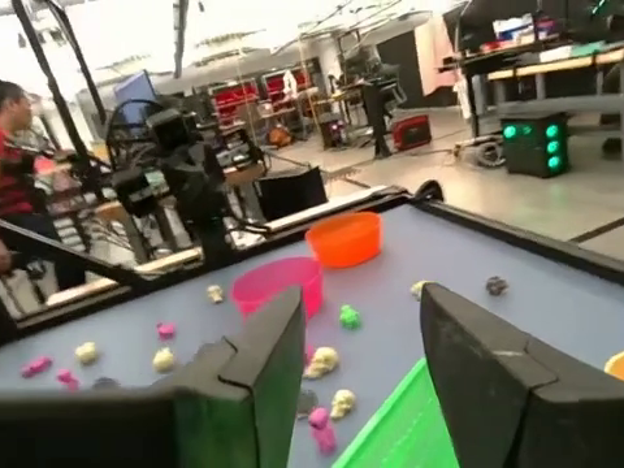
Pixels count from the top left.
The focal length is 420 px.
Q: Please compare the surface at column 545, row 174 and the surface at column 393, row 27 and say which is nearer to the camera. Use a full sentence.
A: Checking the surface at column 545, row 174 against the surface at column 393, row 27, the one with less depth is the surface at column 545, row 174.
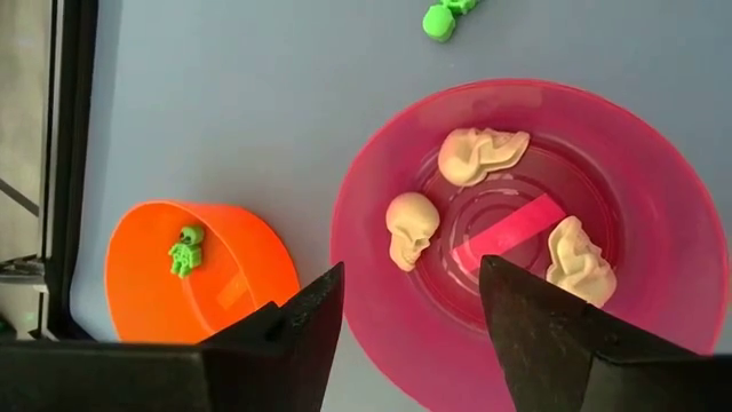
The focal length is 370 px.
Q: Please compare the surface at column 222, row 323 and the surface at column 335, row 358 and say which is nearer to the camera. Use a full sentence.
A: Checking the surface at column 222, row 323 against the surface at column 335, row 358, the one with less depth is the surface at column 335, row 358.
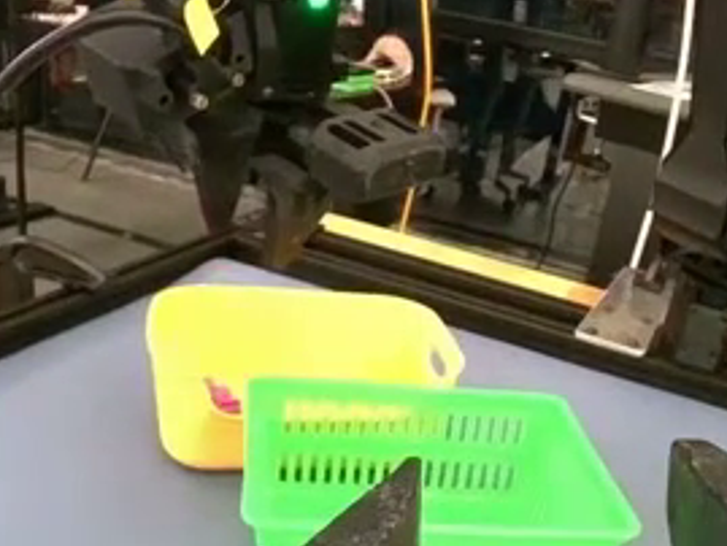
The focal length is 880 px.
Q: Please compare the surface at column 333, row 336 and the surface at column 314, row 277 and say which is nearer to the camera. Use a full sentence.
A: Checking the surface at column 333, row 336 against the surface at column 314, row 277, the one with less depth is the surface at column 333, row 336.
